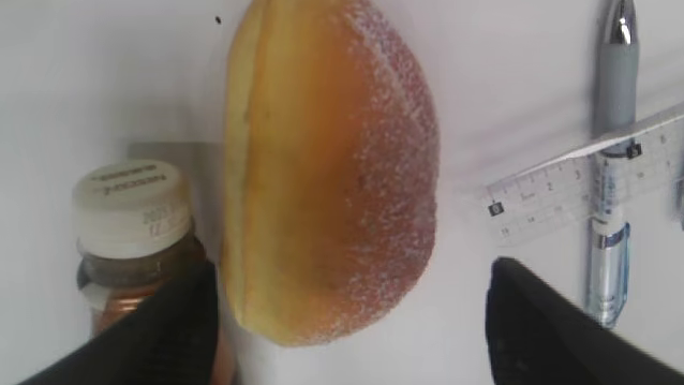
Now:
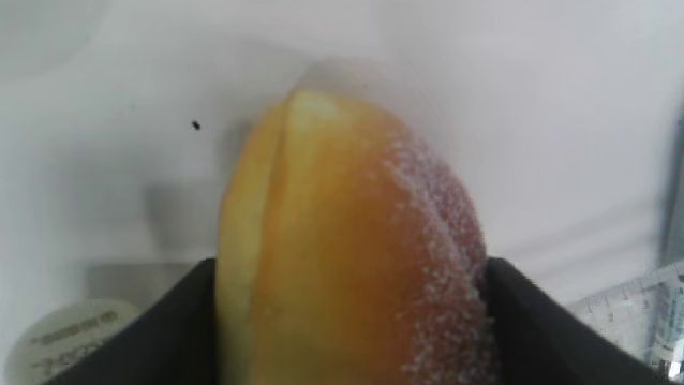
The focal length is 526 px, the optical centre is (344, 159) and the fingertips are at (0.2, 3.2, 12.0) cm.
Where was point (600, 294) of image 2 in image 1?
[540, 167]
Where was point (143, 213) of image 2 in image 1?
[174, 95]
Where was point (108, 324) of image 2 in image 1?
[150, 171]
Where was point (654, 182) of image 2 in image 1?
[581, 77]
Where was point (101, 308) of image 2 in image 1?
[143, 163]
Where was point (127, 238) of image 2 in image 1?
[161, 118]
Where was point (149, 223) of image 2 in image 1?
[178, 103]
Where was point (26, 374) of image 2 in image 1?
[90, 194]
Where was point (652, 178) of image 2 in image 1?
[579, 73]
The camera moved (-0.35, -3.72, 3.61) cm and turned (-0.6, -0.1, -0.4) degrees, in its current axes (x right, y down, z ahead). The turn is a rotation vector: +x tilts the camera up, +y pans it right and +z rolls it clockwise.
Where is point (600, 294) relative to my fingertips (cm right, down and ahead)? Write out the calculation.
Match in image 1: (540, 167)
Lens distortion: small
Without the rotation = (540, 167) rotated by (0.6, 0.1, 0.4) degrees = (541, 163)
Disparity in y = 163 - 294 = -131 px
Pixels from centre = 163 - 159 = 4 px
Depth = (focal length × move down - pixels from centre × move ahead) / disparity = (526 × (-3.72) - 4 × 3.61) / (-131) = (-1956.72 - 14.44) / (-131) = -1971.16 / (-131) = 15.0 cm
Right of the camera = (x - centre x) × depth / focal length = (600 - 344) × 15.0 / 526 = 7.3 cm
Down from the camera = (y - centre y) × depth / focal length = (294 - 159) × 15.0 / 526 = 3.8 cm
From the fingertips = (right, down, depth) - fingertips = (7.3, 3.8, 15.0) - (0.2, 3.2, 12.0) = (7.1, 0.6, 3.0) cm
Between the fingers? no
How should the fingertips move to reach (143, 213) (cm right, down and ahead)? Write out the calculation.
Match in image 1: (174, 95)
Lens distortion: small
Without the rotation = (174, 95) rotated by (0.6, 0.1, 0.4) degrees = (175, 88)
Disparity in y = 88 - 213 = -125 px
Pixels from centre = 88 - 159 = -71 px
Depth = (focal length × move down - pixels from centre × move ahead) / disparity = (526 × (-3.72) - (-71) × 3.61) / (-125) = (-1956.72 - (-256.31)) / (-125) = -1700.41 / (-125) = 13.6 cm
Right of the camera = (x - centre x) × depth / focal length = (143 - 344) × 13.6 / 526 = -5.2 cm
Down from the camera = (y - centre y) × depth / focal length = (213 - 159) × 13.6 / 526 = 1.4 cm
From the fingertips = (right, down, depth) - fingertips = (-5.2, 1.4, 13.6) - (0.2, 3.2, 12.0) = (-5.4, -1.8, 1.6) cm
Between the fingers? no
